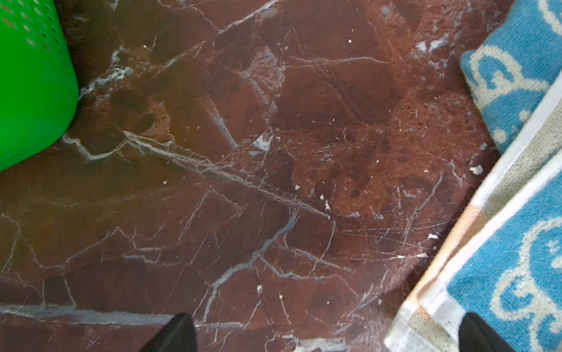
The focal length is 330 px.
depth order the spot at pixel column 43, row 320 vs the spot at pixel column 336, row 337 - farther - The spot at pixel column 43, row 320
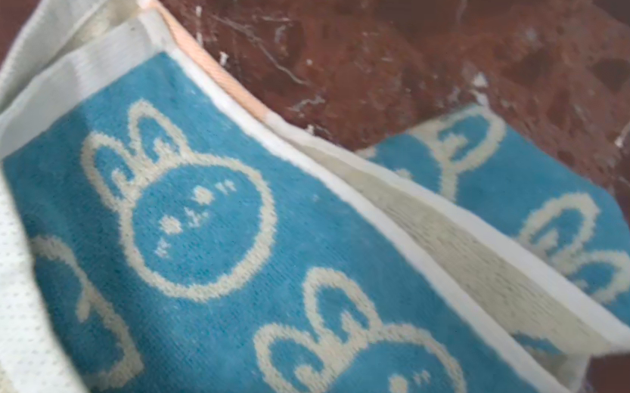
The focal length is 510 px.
depth order the spot at pixel column 629, row 320 vs the spot at pixel column 14, row 79 - farther - The spot at pixel column 629, row 320
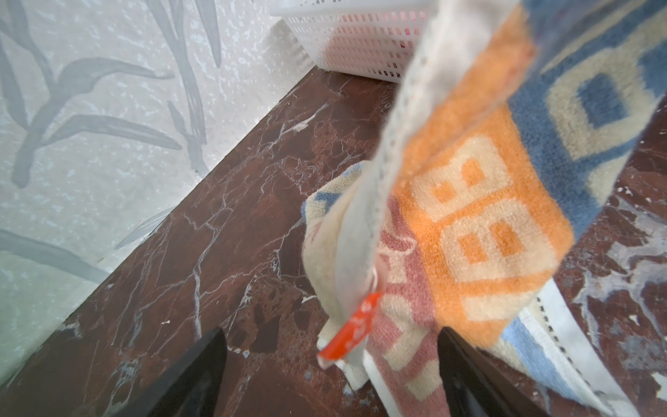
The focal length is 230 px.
depth order the spot at pixel column 251, row 65 vs the spot at pixel column 287, row 240 - farther - The spot at pixel column 251, row 65
